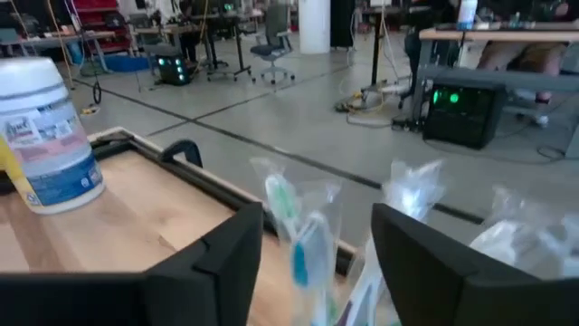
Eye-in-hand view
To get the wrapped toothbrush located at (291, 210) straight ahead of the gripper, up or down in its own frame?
Down.
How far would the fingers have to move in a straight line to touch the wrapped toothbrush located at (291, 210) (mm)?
77 mm.
